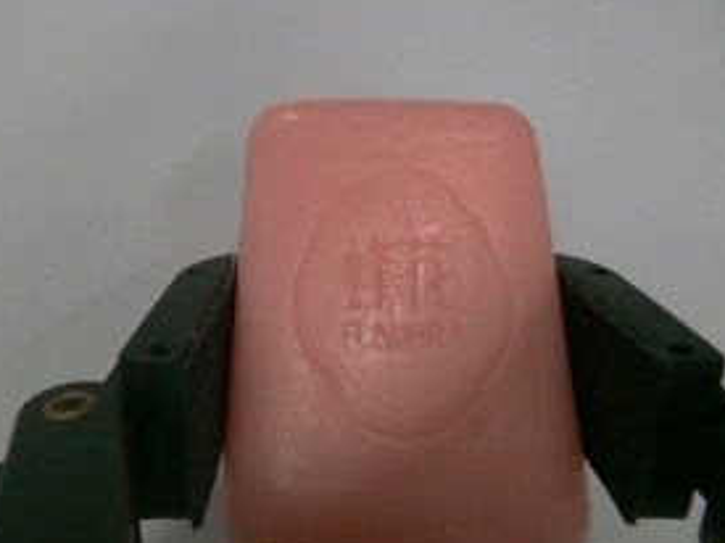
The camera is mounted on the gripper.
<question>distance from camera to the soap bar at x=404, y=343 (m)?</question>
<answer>About 0.078 m.</answer>
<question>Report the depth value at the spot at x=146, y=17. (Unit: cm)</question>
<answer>The camera is 14.6 cm from the spot at x=146, y=17.</answer>
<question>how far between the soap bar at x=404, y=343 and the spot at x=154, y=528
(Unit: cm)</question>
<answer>I'd say 5.2 cm.</answer>
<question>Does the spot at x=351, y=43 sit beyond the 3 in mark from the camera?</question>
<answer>yep</answer>
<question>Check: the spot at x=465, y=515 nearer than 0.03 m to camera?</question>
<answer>nope</answer>
